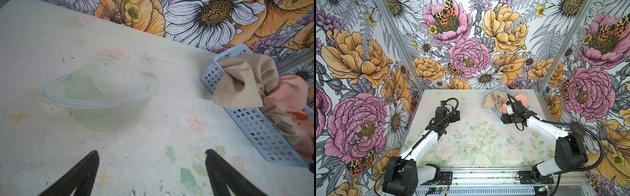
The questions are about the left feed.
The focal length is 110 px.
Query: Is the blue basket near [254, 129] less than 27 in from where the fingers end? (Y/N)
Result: Y
